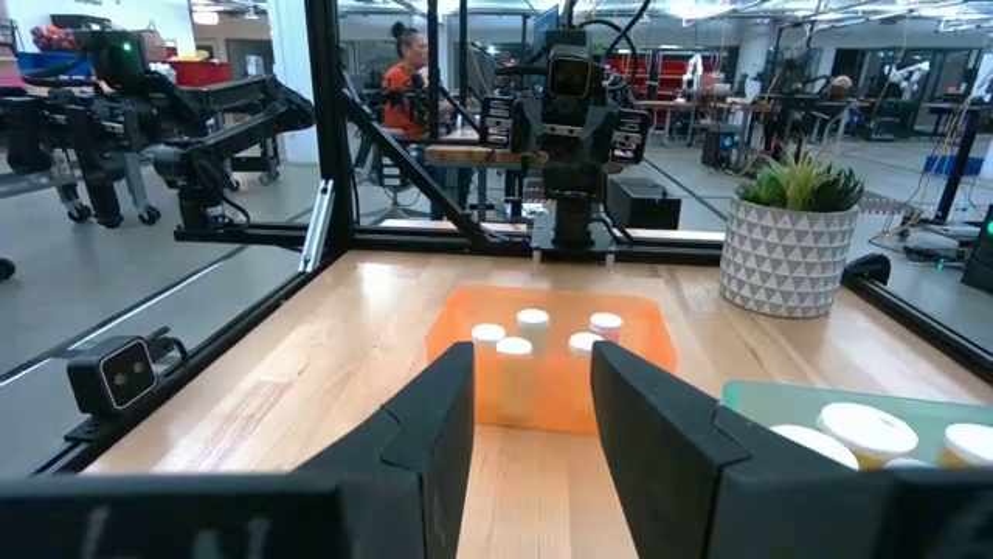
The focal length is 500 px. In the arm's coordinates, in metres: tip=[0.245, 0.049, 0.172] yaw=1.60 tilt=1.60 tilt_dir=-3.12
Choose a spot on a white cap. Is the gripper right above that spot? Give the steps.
White cap: at (871, 432)
Where the gripper would land: below the image
Offset right in the image ≈ 0.203 m
Offset up in the image ≈ 0.141 m
Image right, in the arm's axes = (cos(yaw), sin(yaw)) = (cos(1.60), sin(1.60)) = (-0.029, 1.000)
Image up, in the arm's axes = (-sin(yaw), cos(yaw)) = (-1.000, -0.029)
Move = offset right × image right + offset up × image up = 0.203 × (-0.029, 1.000) + 0.141 × (-1.000, -0.029) = (-0.147, 0.199) m
New position = tip + move = (0.245, 0.049) + (-0.147, 0.199) = (0.098, 0.248) m
Distance to move = √((-0.147)² + 0.199²) = 0.247 m
Lined up (within 0.02 m)? 0.247 ≥ 0.02, so no
